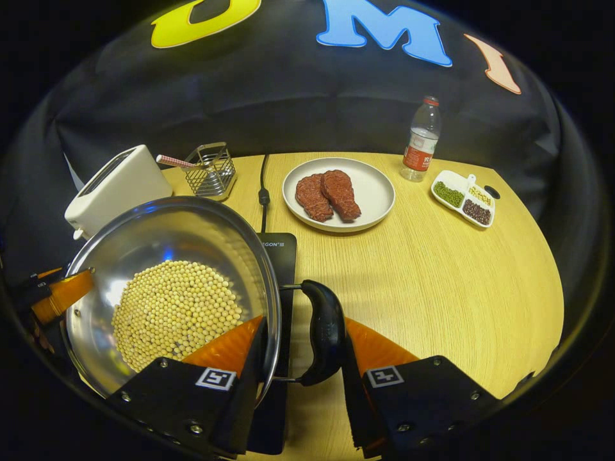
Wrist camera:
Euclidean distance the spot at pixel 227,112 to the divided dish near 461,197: 579 mm.
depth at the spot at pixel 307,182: 379 mm.
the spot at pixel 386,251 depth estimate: 302 mm.
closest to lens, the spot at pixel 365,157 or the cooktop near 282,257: The cooktop near 282,257.
